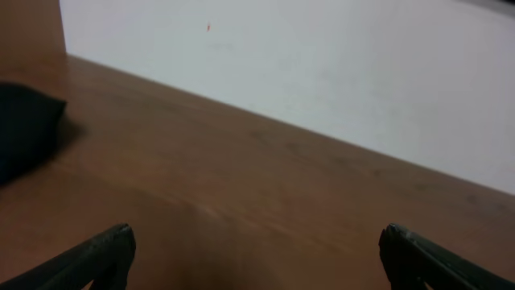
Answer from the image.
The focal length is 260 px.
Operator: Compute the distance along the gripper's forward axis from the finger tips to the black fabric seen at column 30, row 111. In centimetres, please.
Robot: 25.3 centimetres.
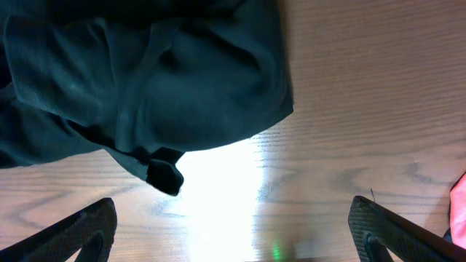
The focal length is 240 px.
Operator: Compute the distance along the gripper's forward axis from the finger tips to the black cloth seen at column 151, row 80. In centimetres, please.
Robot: 12.7 centimetres.
